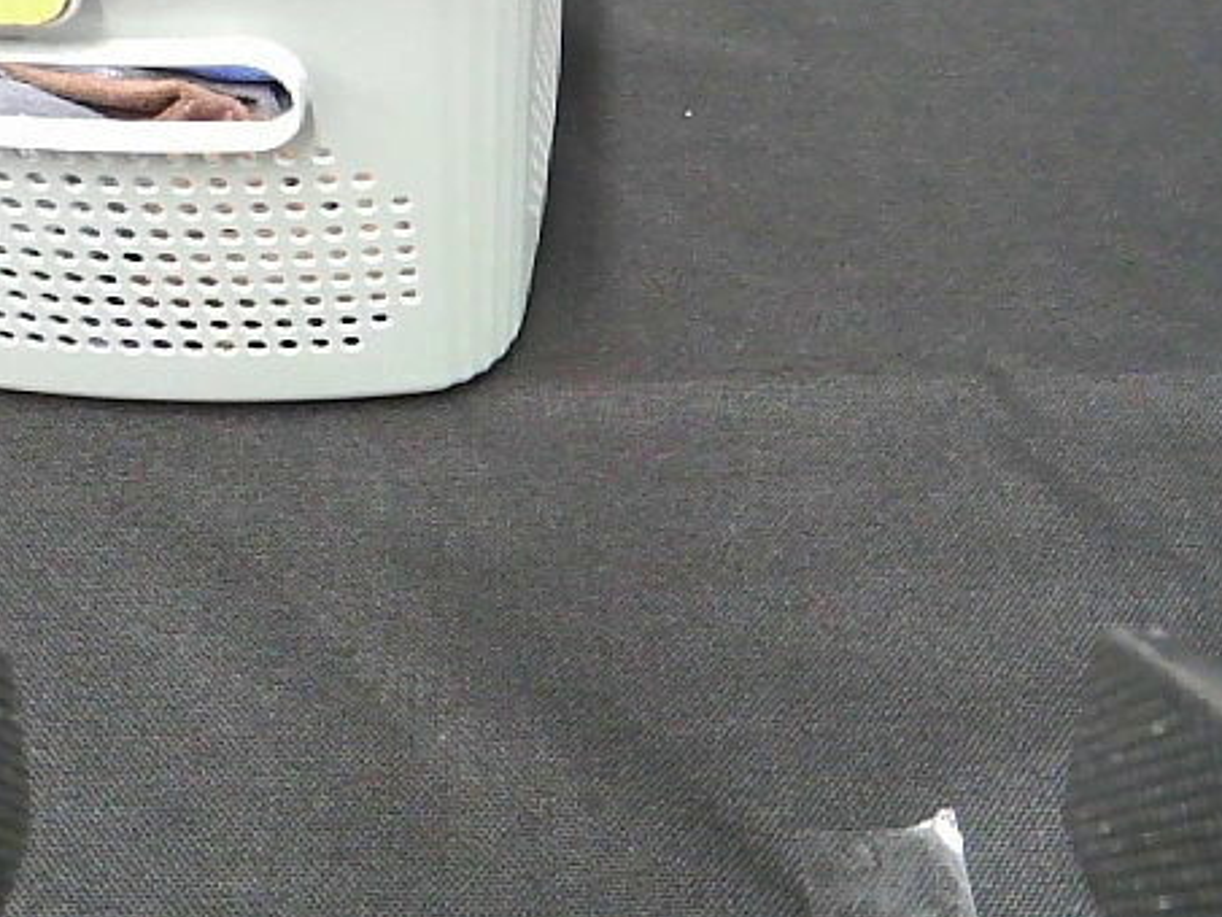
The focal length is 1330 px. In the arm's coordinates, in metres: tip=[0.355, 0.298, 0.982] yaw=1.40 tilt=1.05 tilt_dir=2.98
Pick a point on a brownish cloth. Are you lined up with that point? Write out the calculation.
Brownish cloth: pixel (101, 90)
Spot straight below the gripper: below the image
Gap right in the image ≈ -0.162 m
Gap up in the image ≈ 0.336 m
Image right, in the arm's axes = (cos(yaw), sin(yaw)) = (cos(1.40), sin(1.40)) = (0.170, 0.985)
Image up, in the arm's axes = (-sin(yaw), cos(yaw)) = (-0.985, 0.170)
Move = gap right × image right + gap up × image up = -0.162 × (0.170, 0.985) + 0.336 × (-0.985, 0.170) = (-0.359, -0.102) m
Target = tip + move = (0.355, 0.298) + (-0.359, -0.102) = (-0.004, 0.196) m
Length of the move = √((-0.359)² + (-0.102)²) = 0.373 m
Lined up (within 0.02 m)? 0.373 ≥ 0.02, so no
